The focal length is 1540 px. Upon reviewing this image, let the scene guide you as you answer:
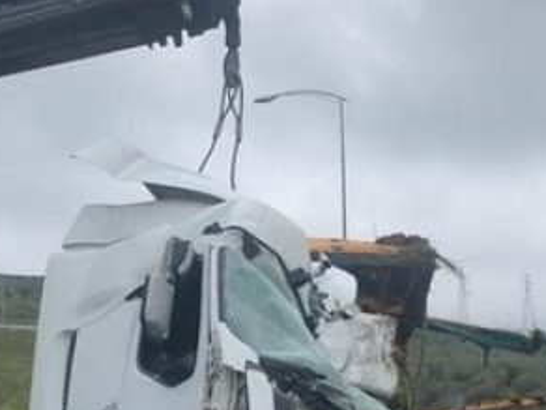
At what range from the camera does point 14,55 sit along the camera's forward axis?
36.2ft

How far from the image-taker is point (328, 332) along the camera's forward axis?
474 inches

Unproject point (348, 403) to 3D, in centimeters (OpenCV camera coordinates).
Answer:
(39, 103, 797)

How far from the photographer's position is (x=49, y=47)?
10.9 m

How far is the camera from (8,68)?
11.2 m

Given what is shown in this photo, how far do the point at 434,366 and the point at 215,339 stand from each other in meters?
41.2

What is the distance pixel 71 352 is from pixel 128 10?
8.47ft

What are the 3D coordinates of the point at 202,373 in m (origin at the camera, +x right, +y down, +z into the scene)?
(-0.35, 0.85, 7.71)

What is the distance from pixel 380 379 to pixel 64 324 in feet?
13.5

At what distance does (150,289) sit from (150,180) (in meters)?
1.85

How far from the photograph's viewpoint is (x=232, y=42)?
35.9 feet

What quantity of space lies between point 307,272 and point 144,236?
41.8 inches

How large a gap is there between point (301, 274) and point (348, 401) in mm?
1672

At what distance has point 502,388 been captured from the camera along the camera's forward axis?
51017mm

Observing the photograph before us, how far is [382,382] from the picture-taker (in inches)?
518

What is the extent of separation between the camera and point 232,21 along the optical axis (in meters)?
10.9

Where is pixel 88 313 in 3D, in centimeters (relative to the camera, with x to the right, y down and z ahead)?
(-114, 67, 949)

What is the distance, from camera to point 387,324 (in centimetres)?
1367
